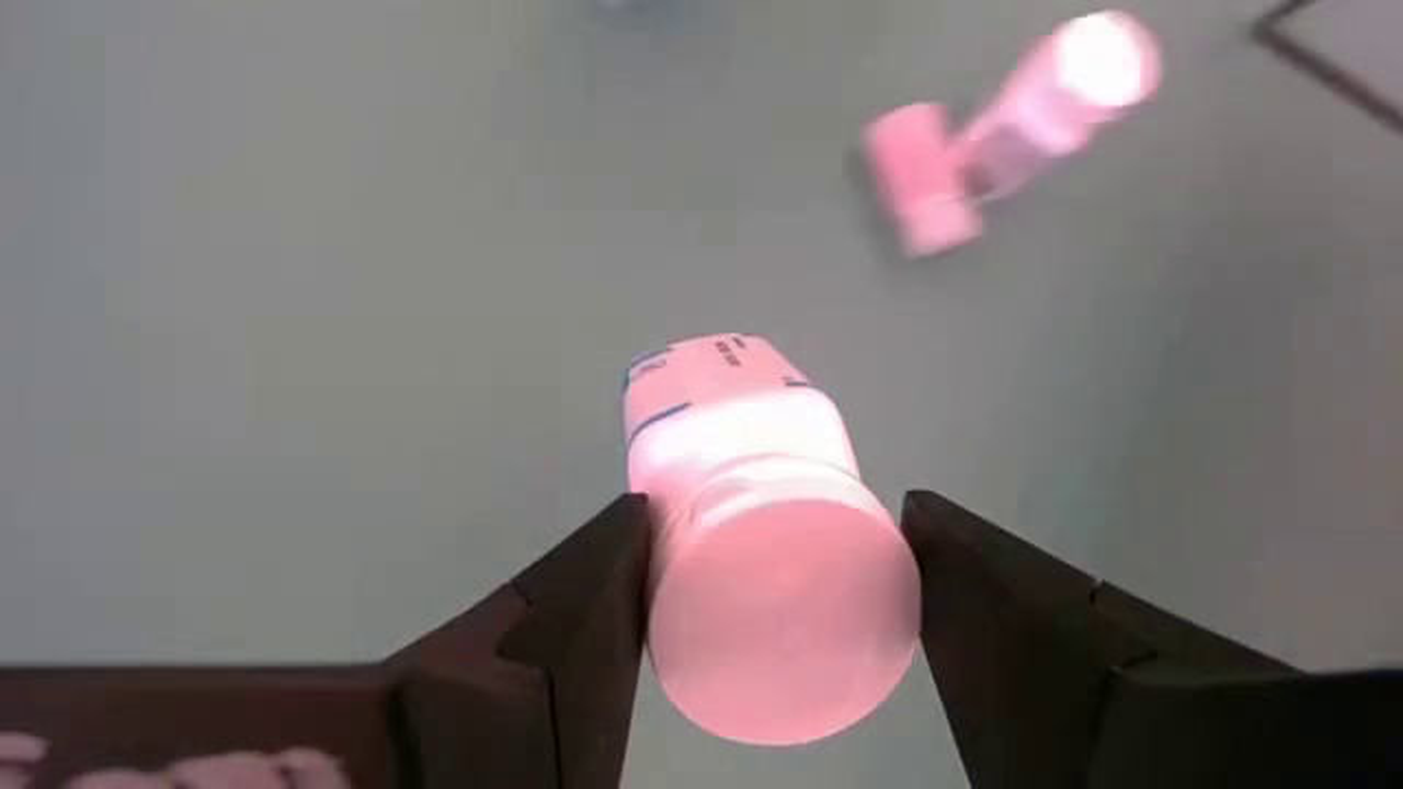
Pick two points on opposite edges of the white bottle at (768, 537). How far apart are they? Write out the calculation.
True span: about 3.1 cm
Opposite edges: (653, 552), (892, 522)
Span in pixels = sqrt((892 - 653)^2 + (552 - 522)^2) = 241 px
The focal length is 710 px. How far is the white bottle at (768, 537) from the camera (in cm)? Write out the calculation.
Distance = focal length * true span / span in pixels = 710 * 3.1 / 241 = 9.1 cm
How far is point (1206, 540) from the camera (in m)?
0.355
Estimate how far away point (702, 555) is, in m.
0.087
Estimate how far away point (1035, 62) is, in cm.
28.1
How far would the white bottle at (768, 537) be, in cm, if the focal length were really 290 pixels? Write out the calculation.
Distance = focal length * true span / span in pixels = 290 * 3.1 / 241 = 3.7 cm
